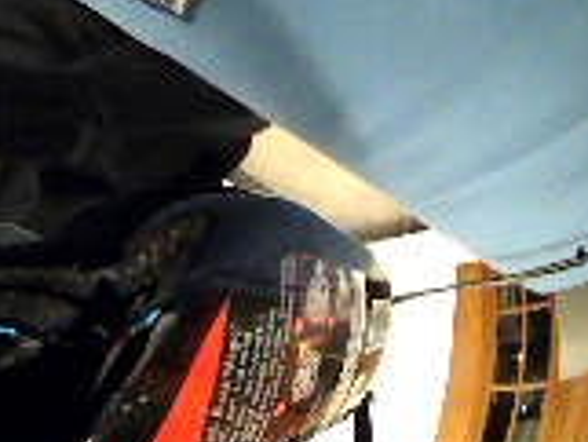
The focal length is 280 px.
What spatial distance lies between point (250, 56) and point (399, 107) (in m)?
0.086

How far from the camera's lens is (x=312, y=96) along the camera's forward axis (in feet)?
0.494

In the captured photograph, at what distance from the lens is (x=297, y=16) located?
111 millimetres

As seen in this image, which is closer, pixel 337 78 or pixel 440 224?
pixel 337 78

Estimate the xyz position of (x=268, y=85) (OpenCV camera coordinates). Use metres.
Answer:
(-0.012, -0.076, 0.149)

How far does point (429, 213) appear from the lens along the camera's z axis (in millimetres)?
217

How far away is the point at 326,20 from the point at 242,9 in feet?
0.134

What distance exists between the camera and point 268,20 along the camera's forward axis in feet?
0.375

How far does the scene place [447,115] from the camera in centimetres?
14.2

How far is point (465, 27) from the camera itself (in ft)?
0.323

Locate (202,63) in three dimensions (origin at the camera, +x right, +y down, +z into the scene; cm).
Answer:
(-5.0, -9.1, 14.1)

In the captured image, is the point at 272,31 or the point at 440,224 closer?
the point at 272,31

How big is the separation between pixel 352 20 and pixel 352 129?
0.067 metres

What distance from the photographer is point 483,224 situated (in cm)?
21.2

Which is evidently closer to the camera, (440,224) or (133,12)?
(133,12)

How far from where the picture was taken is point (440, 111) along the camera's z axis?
141 millimetres

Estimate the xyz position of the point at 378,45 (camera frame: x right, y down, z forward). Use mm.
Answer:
(43, -80, 117)

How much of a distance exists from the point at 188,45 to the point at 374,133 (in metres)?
0.120

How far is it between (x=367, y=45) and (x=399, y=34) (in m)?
0.016

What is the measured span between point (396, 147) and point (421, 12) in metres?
0.084

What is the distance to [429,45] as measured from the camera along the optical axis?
111mm
